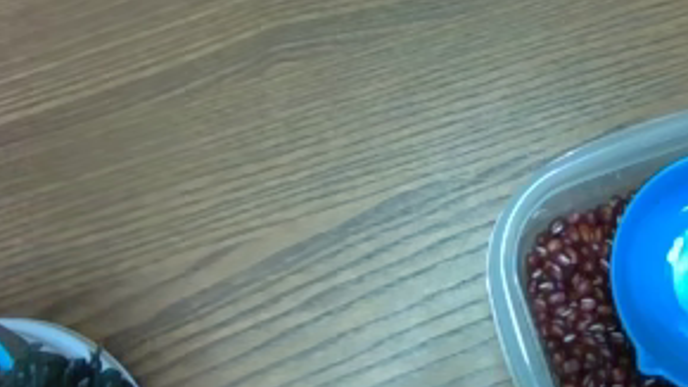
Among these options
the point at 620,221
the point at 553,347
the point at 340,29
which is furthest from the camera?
the point at 340,29

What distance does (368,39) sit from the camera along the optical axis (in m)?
0.384

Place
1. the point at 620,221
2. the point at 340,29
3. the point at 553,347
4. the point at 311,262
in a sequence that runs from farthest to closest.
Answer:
the point at 340,29, the point at 311,262, the point at 553,347, the point at 620,221

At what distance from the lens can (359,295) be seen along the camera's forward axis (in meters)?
0.354

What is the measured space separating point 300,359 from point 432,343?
0.192 ft

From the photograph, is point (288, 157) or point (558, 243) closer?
point (558, 243)

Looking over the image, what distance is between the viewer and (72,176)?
1.308 feet

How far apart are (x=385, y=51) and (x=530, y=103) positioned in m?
0.077

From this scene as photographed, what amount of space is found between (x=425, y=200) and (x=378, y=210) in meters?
0.022

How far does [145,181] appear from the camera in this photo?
0.390 metres

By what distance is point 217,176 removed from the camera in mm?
383

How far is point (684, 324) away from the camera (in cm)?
27.3

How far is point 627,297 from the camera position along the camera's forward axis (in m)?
0.265

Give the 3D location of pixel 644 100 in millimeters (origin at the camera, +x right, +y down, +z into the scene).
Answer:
(142, -43, 346)

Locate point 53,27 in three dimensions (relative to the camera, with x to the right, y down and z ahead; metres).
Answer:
(-0.148, -0.087, 0.423)

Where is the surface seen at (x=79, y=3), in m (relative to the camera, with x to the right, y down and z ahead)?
(-0.136, -0.100, 0.423)

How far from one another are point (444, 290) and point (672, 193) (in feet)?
0.380

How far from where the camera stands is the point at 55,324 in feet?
1.249

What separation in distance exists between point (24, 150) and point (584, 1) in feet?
0.937

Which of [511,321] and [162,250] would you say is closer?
[511,321]

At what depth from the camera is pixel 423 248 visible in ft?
1.158

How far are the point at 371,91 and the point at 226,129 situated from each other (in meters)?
0.072
